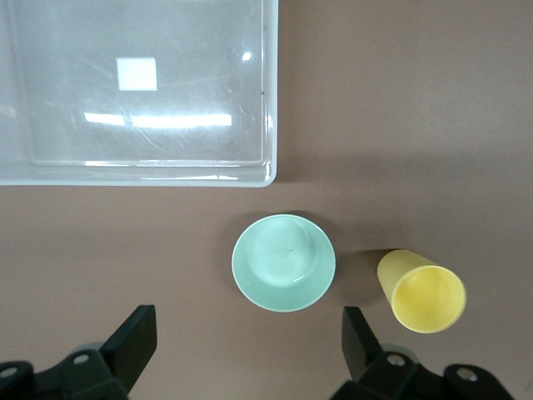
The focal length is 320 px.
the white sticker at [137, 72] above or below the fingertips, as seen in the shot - Above.
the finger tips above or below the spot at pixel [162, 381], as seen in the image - Above.
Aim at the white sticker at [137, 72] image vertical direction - Up.
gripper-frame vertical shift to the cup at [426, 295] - 7 cm down.
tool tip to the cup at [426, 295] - 30 cm.
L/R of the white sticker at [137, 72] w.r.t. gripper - Left.
